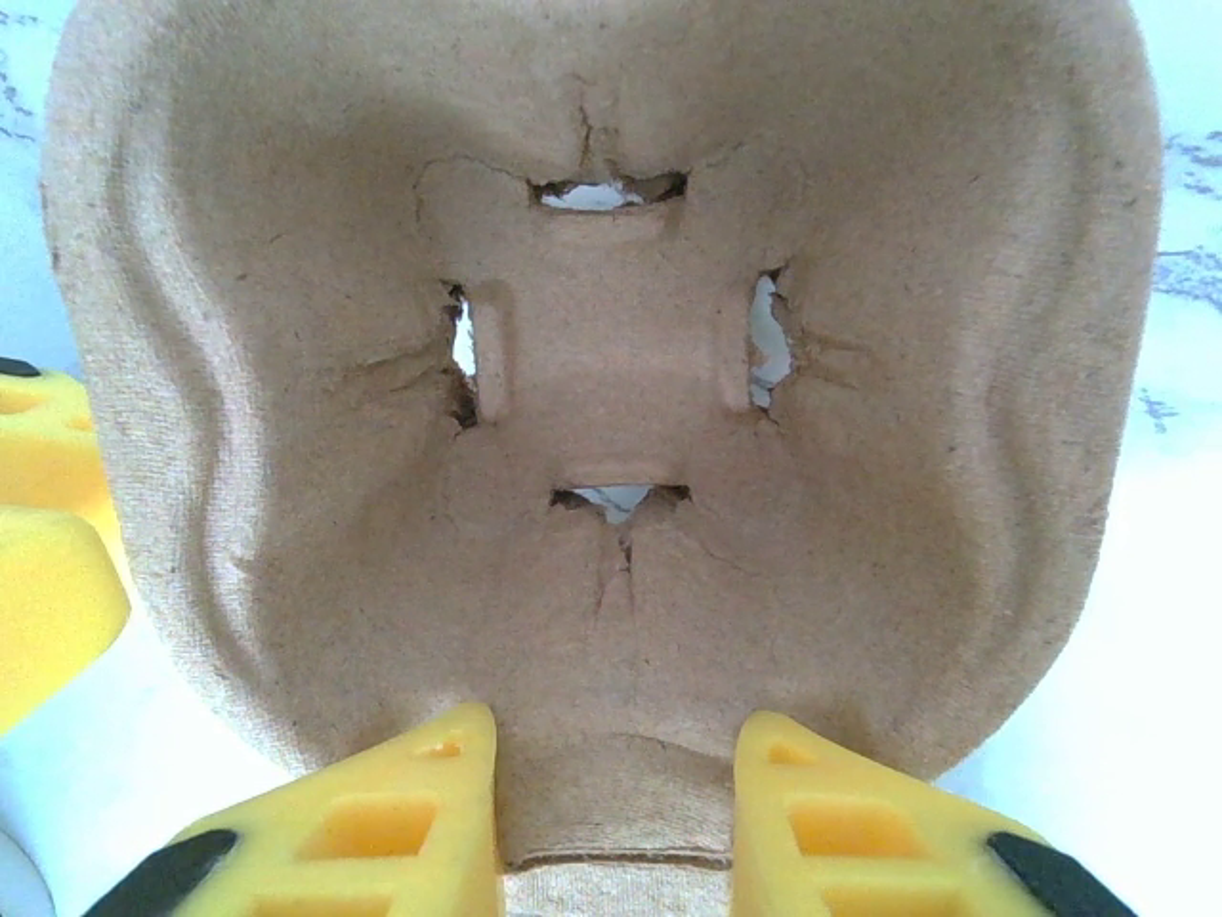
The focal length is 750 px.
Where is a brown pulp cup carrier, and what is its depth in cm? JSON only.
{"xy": [611, 384], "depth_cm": 11.2}
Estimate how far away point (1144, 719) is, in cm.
12.7
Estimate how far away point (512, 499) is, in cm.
11.5
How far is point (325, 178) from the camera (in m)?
0.085
